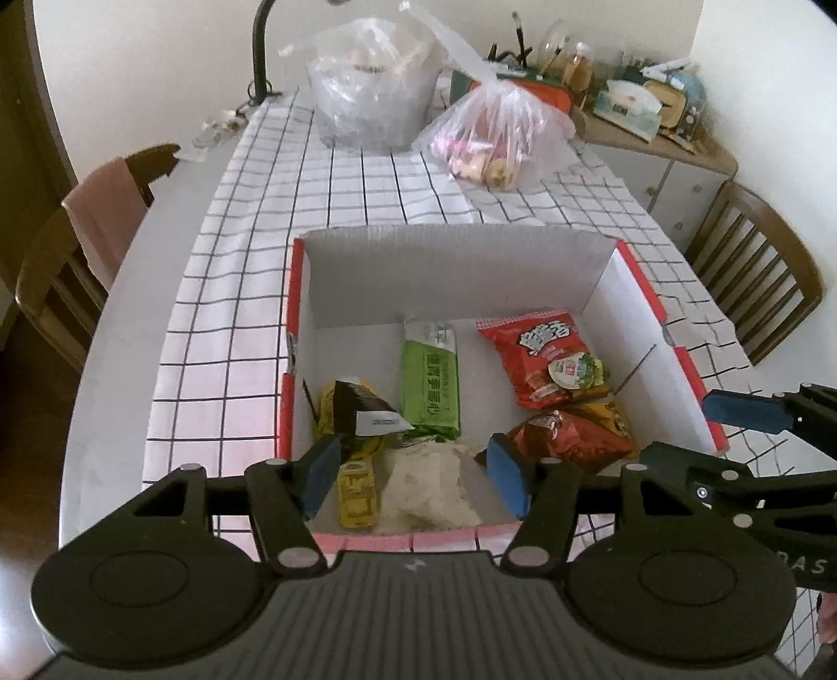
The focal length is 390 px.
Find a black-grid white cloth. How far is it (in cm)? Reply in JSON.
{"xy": [286, 185], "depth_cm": 50.5}
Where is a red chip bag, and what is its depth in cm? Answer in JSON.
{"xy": [547, 362], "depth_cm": 31.4}
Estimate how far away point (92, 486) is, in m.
0.243
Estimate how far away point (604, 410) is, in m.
0.296
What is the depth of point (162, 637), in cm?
3.5
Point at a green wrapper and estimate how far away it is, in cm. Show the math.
Location: (428, 362)
Edges: (402, 381), (458, 380)
Apparent span = sqrt((458 - 402)**2 + (381 - 380)**2) = 56 px
Real span ~ 4.5 cm
Distance = focal length * real span / apparent span = 390 * 4.5 / 56 = 31.3 cm
